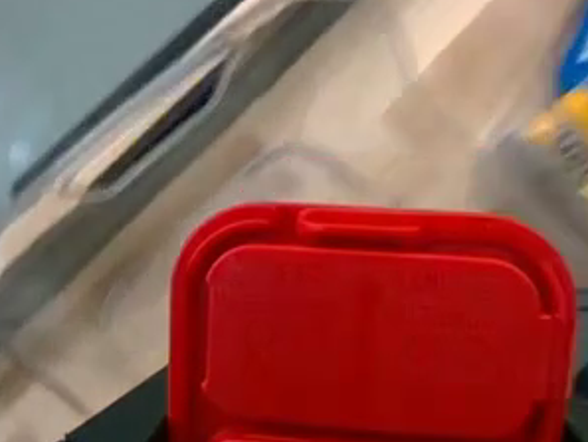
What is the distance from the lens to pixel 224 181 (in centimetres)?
32.1

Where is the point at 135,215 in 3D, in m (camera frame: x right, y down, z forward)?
(-0.077, -0.003, 0.311)

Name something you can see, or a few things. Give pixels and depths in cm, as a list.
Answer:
- red-capped spice jar (369,401): 7.0 cm

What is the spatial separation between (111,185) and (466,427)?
25.9 cm

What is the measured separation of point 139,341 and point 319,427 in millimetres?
238

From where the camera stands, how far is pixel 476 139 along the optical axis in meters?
0.338

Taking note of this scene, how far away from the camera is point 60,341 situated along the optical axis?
29.2 centimetres

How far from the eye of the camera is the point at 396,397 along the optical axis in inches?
2.76

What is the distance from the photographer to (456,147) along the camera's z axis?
336mm

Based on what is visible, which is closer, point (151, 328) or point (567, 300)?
point (567, 300)

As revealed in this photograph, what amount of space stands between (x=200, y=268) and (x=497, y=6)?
0.335m

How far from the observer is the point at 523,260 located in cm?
7.0

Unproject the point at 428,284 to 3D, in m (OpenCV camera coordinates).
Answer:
(0.014, 0.007, 0.069)

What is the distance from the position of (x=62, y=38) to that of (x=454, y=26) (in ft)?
3.560

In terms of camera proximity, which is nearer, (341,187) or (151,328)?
(151,328)

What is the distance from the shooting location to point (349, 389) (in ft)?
0.231

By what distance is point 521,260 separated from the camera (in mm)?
71

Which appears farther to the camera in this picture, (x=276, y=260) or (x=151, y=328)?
(x=151, y=328)
